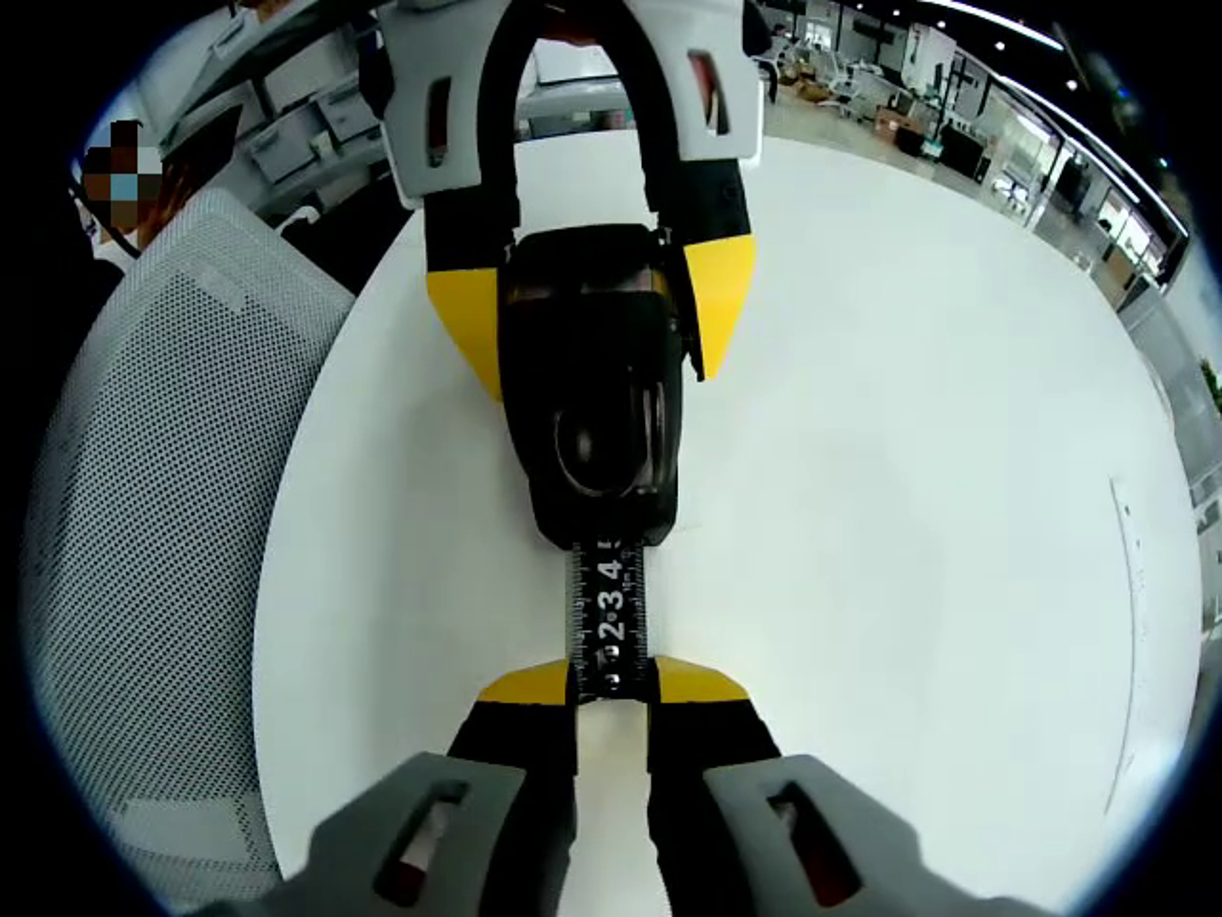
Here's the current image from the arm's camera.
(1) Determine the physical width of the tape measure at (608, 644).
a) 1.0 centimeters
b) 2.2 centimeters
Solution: b)
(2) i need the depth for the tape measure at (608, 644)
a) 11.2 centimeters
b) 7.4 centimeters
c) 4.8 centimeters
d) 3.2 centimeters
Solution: a)
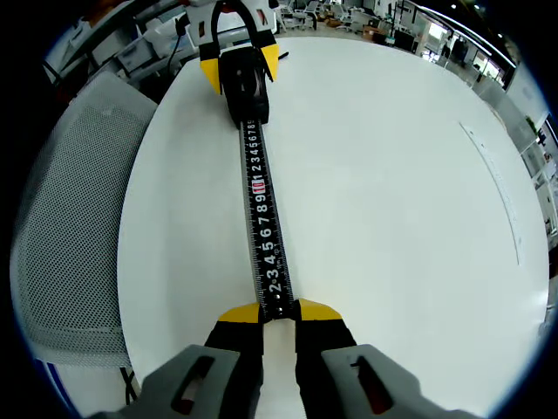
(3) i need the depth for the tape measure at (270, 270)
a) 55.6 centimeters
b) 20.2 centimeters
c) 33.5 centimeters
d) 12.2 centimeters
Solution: d)
